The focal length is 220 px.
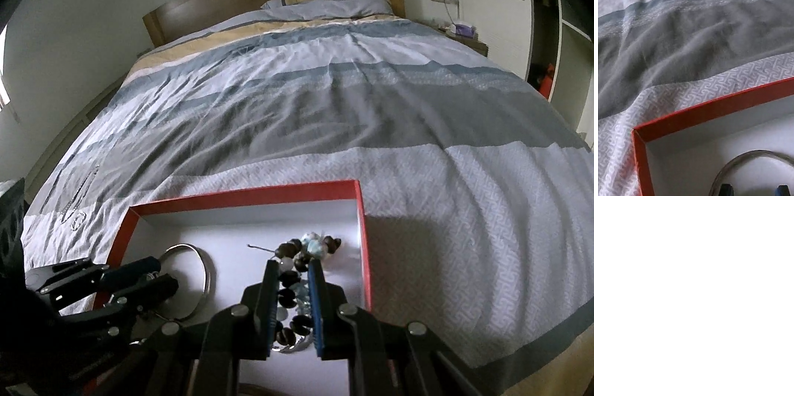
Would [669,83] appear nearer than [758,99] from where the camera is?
No

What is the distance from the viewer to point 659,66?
0.690 ft

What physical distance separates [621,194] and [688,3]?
287 mm

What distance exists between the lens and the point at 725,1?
315mm

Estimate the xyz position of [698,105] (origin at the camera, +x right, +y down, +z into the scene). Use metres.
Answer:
(0.002, 0.004, 0.128)

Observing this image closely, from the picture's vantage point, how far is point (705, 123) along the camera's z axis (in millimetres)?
136

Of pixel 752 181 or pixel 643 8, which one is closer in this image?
pixel 752 181

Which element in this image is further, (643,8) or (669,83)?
(643,8)

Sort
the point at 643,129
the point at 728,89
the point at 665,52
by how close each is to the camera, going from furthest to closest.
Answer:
the point at 665,52
the point at 728,89
the point at 643,129

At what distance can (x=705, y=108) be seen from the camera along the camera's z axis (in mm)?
130

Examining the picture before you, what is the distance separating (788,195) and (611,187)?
0.110 metres

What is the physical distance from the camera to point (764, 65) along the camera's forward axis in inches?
7.56

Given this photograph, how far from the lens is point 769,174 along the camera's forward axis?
4.99 inches

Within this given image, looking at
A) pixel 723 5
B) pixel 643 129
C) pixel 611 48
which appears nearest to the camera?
pixel 643 129

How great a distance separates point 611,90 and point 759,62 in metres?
0.138

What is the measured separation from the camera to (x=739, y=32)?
240 mm

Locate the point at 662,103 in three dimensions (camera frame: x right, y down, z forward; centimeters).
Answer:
(-2.6, 0.4, 17.1)

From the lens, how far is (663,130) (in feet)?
0.425

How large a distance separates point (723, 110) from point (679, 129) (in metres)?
0.029

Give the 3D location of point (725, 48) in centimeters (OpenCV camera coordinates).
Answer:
(2.8, -5.0, 21.9)

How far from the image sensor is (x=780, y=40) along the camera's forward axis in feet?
0.726

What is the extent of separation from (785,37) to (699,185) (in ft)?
0.600

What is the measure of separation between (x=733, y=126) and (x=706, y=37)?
0.127 metres
